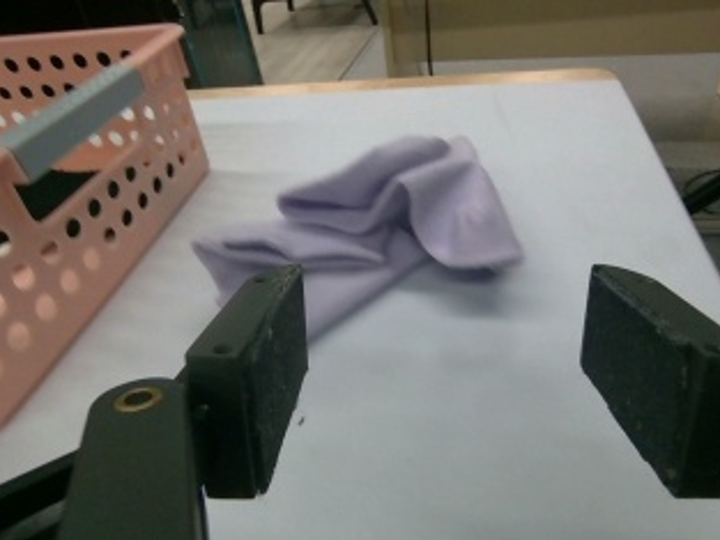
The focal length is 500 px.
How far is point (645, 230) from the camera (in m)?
0.226
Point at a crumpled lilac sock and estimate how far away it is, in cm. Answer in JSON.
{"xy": [380, 226], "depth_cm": 20.9}
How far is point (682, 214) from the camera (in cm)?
23.2
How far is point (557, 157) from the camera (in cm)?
28.2
